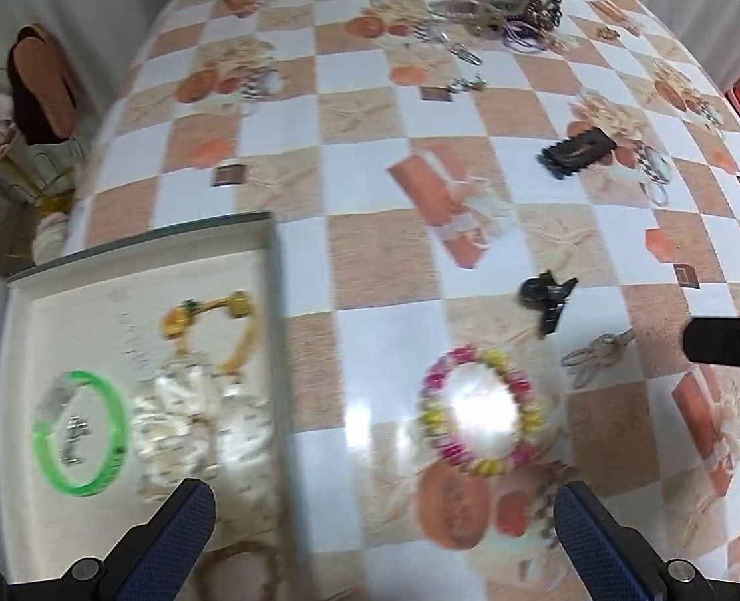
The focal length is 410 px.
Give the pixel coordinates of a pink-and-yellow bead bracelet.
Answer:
(476,409)

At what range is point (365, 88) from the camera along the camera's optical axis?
1.038 feet

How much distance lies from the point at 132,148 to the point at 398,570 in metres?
0.37

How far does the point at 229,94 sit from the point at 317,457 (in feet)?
1.00

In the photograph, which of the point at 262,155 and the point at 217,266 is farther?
the point at 262,155

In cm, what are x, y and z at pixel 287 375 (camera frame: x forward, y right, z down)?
(22.2, -4.6, 4.1)

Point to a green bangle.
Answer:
[80,433]

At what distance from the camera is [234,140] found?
11.53 inches

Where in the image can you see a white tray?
[46, 310]

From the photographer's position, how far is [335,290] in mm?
243

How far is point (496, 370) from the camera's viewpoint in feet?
0.73

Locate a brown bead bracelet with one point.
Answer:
[239,589]

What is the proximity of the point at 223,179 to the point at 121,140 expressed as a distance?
13.3 centimetres

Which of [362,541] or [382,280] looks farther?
[382,280]

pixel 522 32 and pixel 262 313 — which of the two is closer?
pixel 262 313

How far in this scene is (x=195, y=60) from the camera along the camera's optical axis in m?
0.34

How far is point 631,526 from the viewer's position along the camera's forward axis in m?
0.18

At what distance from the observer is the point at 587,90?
1.082 ft

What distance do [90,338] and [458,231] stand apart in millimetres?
252

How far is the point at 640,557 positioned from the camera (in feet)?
0.19

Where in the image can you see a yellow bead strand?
(209, 316)

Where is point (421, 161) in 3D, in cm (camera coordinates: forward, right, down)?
(28.2, 3.6, -10.0)
